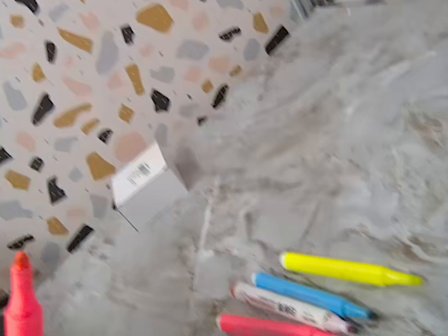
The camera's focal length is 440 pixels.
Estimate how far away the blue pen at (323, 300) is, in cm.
38.8
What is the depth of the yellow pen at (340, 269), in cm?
36.1
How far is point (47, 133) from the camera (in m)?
0.71
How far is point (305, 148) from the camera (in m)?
0.52
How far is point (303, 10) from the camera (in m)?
0.81
